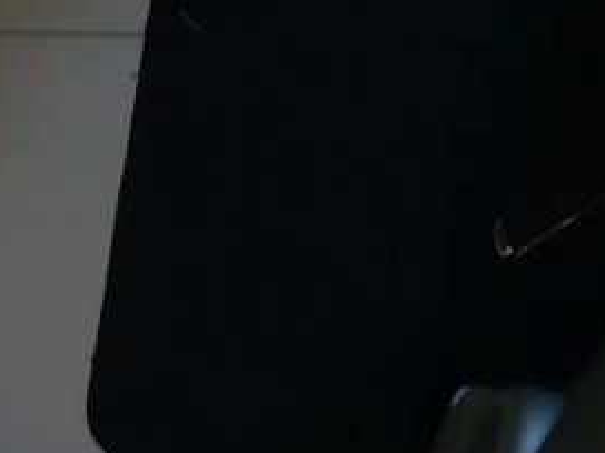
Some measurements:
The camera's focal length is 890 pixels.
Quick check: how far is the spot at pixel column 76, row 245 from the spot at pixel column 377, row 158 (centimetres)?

Around 22.5 centimetres

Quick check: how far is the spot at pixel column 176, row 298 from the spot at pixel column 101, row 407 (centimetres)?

Around 9.3 centimetres

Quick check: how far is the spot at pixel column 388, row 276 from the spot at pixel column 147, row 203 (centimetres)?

Around 18.1 centimetres

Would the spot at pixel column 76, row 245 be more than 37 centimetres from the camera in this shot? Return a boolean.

True

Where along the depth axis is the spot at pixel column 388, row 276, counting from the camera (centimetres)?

Around 61.9 centimetres

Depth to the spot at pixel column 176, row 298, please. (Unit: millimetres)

Around 616 millimetres

